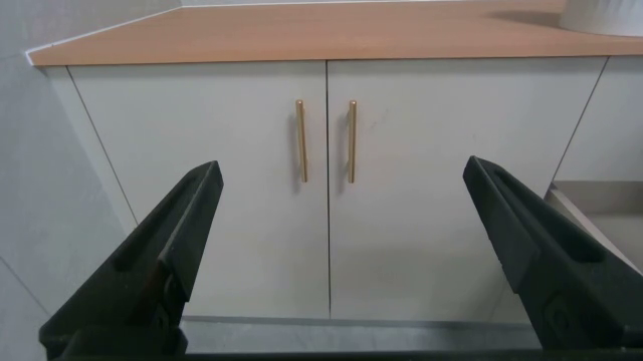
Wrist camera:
How far does the desk at x=301, y=35 lie from the point of view of this shot?
Roughly 52.0 cm.
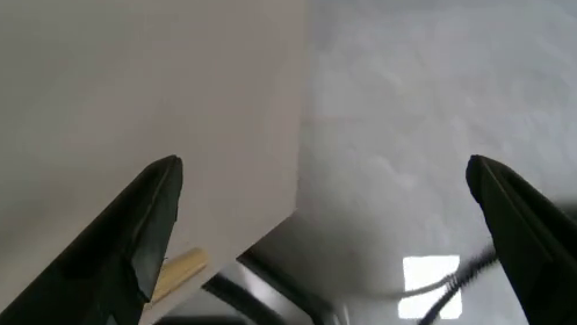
How far does the spot at x=541, y=145 lie from the point of view of this shot?
Roughly 64.6 cm.
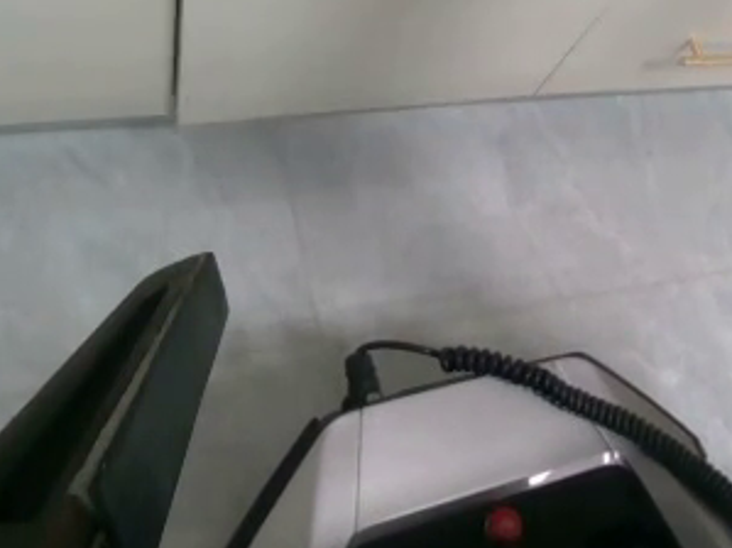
How far does the floor at x=419, y=206 lie from the point of view of this shot?
Roughly 93.0 cm.
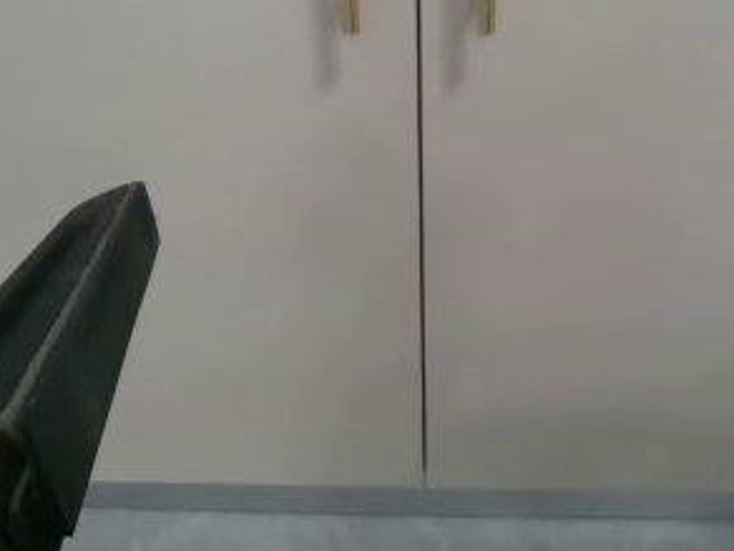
How far does the spot at x=458, y=434 lie from the point of view of this shot?
Roughly 70.5 cm.
